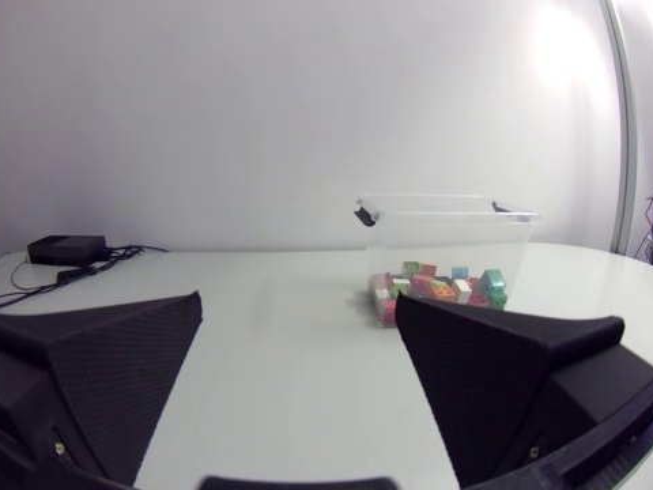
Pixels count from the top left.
From the camera's viewpoint, is the spot at 295,325 closer in than the spot at 127,221? Answer yes or no. yes
is the camera less than 10 inches away from the spot at 65,155
Answer yes or no. no
Compute the depth of the spot at 131,101 in camera coordinates. Report lengths in inches. 25.3
How far from the camera would you say the spot at 248,343 is in inches? 15.8
What's farther from the viewpoint: the spot at 166,142 or the spot at 197,394? spot at 166,142
